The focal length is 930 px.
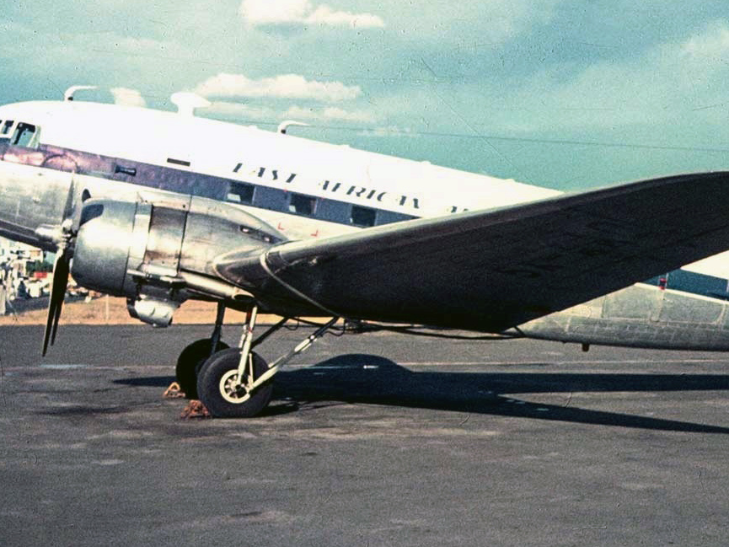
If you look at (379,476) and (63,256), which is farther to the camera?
(63,256)

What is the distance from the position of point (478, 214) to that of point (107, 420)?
19.1 ft

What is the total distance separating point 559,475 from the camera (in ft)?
28.4

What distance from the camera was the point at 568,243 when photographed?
33.3ft

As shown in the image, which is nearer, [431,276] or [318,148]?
[431,276]

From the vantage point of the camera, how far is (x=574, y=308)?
43.4 feet

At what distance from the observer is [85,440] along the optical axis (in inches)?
423

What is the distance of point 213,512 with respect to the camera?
737 cm

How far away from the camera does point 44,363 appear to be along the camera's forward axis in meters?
21.2

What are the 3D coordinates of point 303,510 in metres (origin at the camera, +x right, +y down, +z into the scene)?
(-0.46, 1.84, 7.42)

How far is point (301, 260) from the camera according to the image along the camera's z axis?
11106 mm

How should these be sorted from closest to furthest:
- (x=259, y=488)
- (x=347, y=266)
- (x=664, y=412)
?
(x=259, y=488)
(x=347, y=266)
(x=664, y=412)

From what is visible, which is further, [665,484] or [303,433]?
[303,433]

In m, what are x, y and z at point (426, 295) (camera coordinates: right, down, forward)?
(0.78, 0.28, 11.77)

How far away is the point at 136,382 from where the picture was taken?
17.1 metres

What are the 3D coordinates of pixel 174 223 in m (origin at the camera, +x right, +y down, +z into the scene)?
(-2.41, -0.64, 12.14)

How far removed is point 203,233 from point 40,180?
3.20 meters

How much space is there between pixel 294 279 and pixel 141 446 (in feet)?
8.82

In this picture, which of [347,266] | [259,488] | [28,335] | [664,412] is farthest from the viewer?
[28,335]

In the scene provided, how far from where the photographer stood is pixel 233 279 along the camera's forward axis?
475 inches

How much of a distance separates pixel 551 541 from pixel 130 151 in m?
9.52

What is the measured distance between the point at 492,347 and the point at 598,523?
2092cm

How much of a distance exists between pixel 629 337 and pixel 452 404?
285 centimetres
